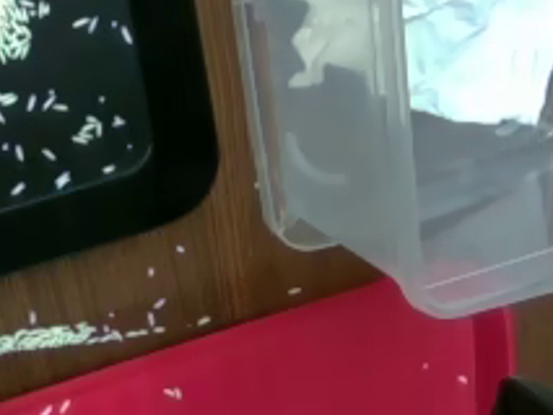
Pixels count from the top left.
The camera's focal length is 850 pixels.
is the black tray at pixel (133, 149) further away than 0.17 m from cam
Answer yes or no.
yes
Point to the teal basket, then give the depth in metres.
not in the image
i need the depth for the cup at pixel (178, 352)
cup not visible
